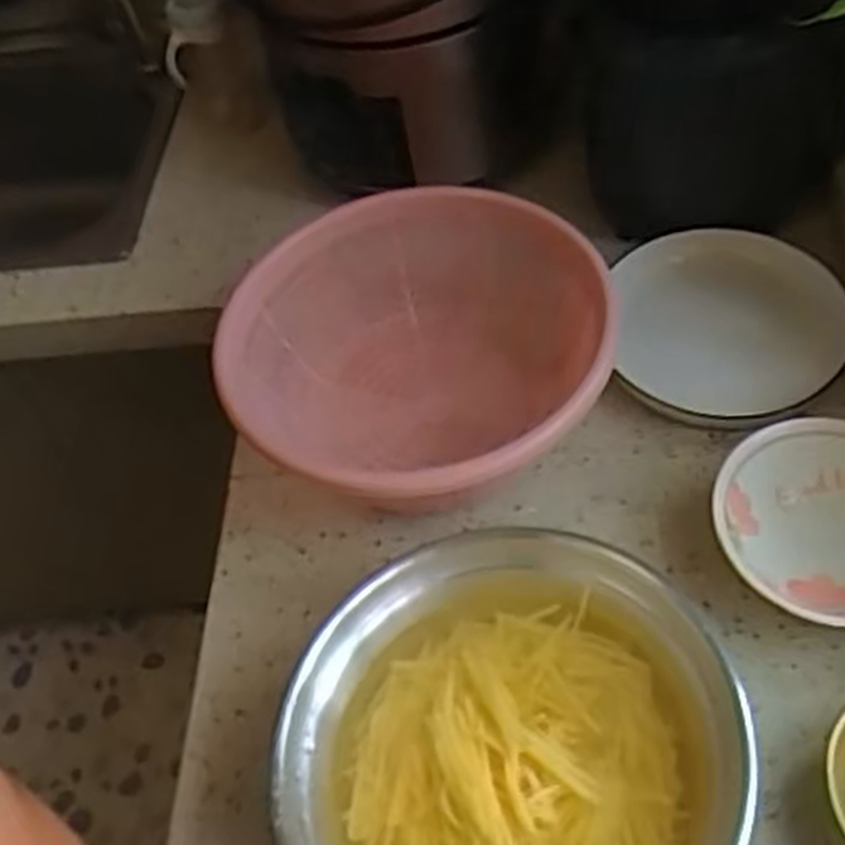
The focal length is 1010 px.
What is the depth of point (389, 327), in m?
0.722
